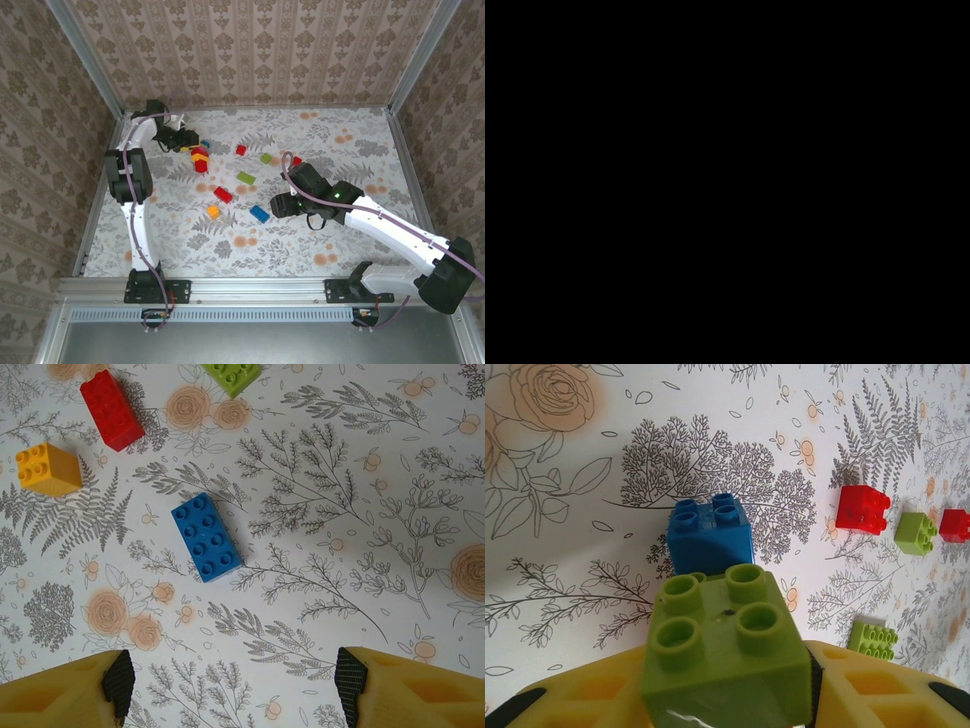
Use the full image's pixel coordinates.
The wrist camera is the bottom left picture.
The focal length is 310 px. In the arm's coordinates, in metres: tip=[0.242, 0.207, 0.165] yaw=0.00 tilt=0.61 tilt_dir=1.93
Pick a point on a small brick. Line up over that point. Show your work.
Small brick: at (49, 469)
Where the gripper would land: (280, 614)
Offset right in the picture ≈ -0.181 m
Offset up in the picture ≈ 0.120 m
Picture right, in the arm's axes = (cos(yaw), sin(yaw)) = (cos(0.00), sin(0.00)) = (1.000, 0.000)
Picture up, in the arm's axes = (-sin(yaw), cos(yaw)) = (0.000, 1.000)
Move = offset right * picture right + offset up * picture up = -0.181 * (1.000, 0.000) + 0.120 * (0.000, 1.000) = (-0.181, 0.120) m
New position = tip + move = (0.242, 0.207) + (-0.181, 0.120) = (0.061, 0.327) m
Length of the move = sqrt((-0.181)^2 + 0.120^2) = 0.217 m
Lined up already (within 0.02 m)? 0.217 >= 0.02, so no
